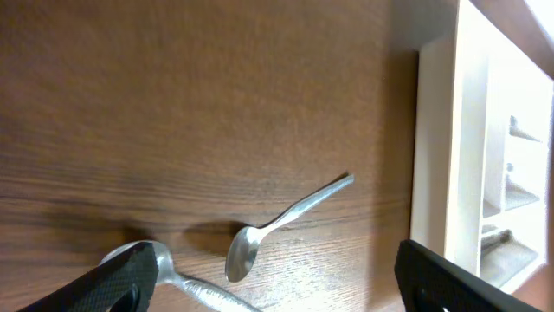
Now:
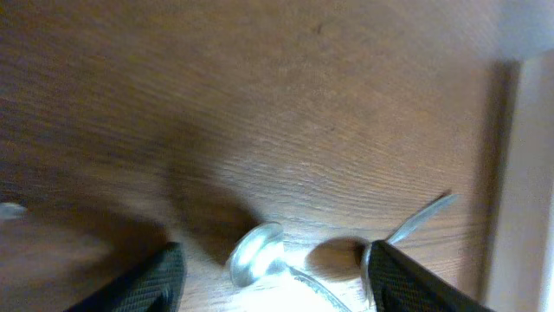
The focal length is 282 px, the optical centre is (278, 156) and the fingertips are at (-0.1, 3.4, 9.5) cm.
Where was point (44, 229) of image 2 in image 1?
out of view
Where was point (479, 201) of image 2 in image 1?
[392, 181]
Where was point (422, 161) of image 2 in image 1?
[307, 149]
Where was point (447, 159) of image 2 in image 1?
[340, 145]
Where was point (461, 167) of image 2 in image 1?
[358, 152]
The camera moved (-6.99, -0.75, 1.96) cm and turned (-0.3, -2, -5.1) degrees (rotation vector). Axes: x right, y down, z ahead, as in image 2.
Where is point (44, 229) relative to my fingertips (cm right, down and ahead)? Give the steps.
In image 1: out of view, so can't triangulate
Estimated depth ~ 7.7 cm
Right of the camera = (x - centre x) * depth / focal length = (44 - 278) * 7.7 / 282 = -6.4 cm
Down from the camera = (y - centre y) * depth / focal length = (229 - 156) * 7.7 / 282 = 2.0 cm
Offset = (right, down, depth) - fingertips = (-6.4, 2.0, 7.7) - (-0.1, 3.4, 9.5) = (-6.3, -1.4, -1.8) cm
Is that point where the fingertips would close? no
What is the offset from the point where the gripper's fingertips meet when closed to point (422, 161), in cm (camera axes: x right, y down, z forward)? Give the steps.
In image 1: (307, 149)
Lens distortion: small
Without the rotation = (307, 149) rotated by (0.3, 2, 5.1) degrees = (318, 151)
Disparity in x = 318 - 422 = -104 px
Pixels from centre = 318 - 278 = 40 px
Depth = (focal length * move right - pixels from centre * move ahead) / disparity = (282 * (-6.99) - 40 * 1.96) / (-104) = (-1971.18 - 78.4) / (-104) = -2049.58 / (-104) = 19.7 cm
Right of the camera = (x - centre x) * depth / focal length = (422 - 278) * 19.7 / 282 = 10.1 cm
Down from the camera = (y - centre y) * depth / focal length = (161 - 156) * 19.7 / 282 = 0.3 cm
Offset = (right, down, depth) - fingertips = (10.1, 0.3, 19.7) - (-0.1, 3.4, 9.5) = (10.2, -3.1, 10.2) cm
Is that point where the fingertips would close? no
